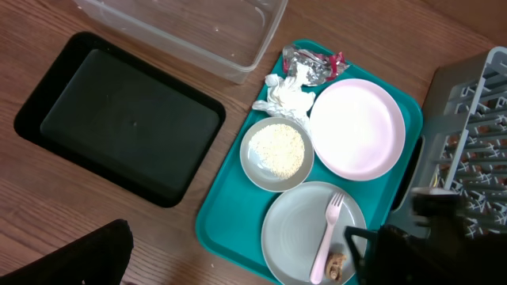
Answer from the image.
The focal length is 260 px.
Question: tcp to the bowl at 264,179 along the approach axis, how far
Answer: About 294 millimetres.

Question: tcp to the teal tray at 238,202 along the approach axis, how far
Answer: About 280 millimetres.

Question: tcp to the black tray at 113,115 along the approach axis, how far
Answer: About 332 millimetres.

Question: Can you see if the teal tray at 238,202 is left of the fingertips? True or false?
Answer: true

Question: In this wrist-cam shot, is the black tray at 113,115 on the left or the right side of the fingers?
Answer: Left!

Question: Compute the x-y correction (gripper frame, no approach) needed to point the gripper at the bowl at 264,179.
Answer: It's 18 millimetres right and 174 millimetres down in the gripper's frame.

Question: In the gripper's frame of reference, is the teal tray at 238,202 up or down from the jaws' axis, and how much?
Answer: Shift 212 millimetres down.

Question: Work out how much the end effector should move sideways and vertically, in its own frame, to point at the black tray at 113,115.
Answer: Shift 234 millimetres left and 74 millimetres down.

